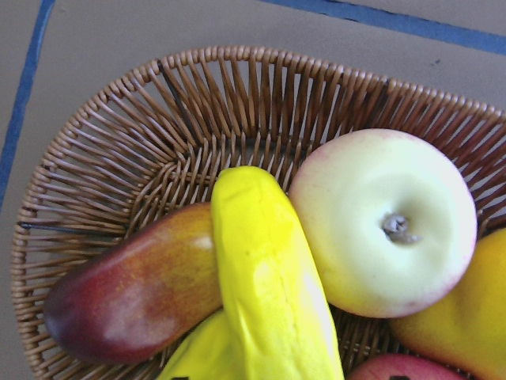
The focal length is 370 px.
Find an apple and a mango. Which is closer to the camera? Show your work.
Apple: at (383, 205), depth ≈ 13.4 cm
Mango: at (130, 301), depth ≈ 16.4 cm
Comparison: 13.4 < 16.4
Answer: apple
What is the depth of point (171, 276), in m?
0.17
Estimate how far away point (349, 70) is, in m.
0.17
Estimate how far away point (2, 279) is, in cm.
24.2
